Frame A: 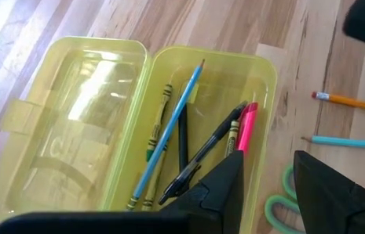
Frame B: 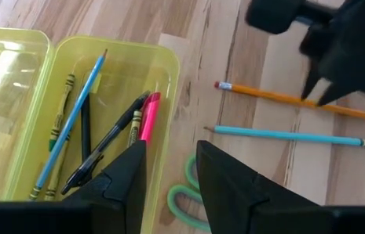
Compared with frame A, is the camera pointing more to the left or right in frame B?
Right
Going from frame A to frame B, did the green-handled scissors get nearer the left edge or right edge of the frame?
Left edge
